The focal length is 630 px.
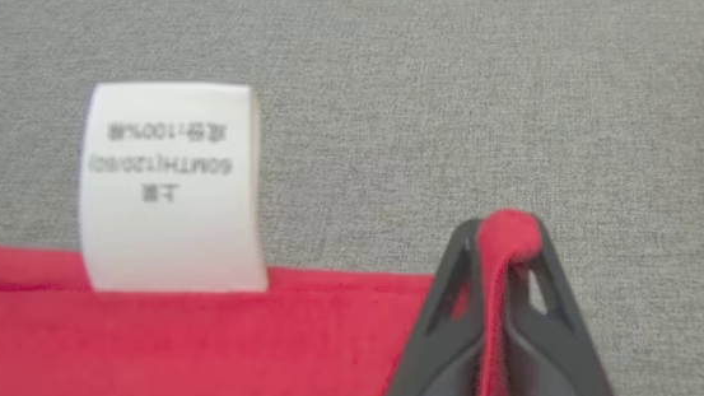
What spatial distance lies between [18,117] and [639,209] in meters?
0.245

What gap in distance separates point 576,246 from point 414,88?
0.092 m

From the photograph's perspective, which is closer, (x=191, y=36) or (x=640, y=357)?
(x=640, y=357)

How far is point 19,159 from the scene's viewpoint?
26.6 cm

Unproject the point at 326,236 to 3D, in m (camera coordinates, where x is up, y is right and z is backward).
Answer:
(-0.012, -0.007, -0.207)

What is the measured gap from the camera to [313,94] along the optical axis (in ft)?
0.826

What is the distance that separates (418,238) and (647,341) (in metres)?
0.074

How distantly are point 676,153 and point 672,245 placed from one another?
1.45 inches

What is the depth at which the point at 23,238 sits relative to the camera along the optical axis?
238 mm

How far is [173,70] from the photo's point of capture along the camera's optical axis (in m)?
0.283

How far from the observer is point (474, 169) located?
21.1cm

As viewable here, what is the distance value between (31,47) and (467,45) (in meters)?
0.205

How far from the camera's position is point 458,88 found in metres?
0.237

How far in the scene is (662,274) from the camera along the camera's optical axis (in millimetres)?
173

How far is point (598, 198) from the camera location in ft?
0.632

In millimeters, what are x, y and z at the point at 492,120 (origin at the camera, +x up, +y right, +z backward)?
(28, 50, -223)

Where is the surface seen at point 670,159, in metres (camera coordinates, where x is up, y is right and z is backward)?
(0.012, 0.105, -0.195)

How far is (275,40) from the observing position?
0.282 meters

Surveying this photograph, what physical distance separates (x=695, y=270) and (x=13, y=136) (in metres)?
0.256
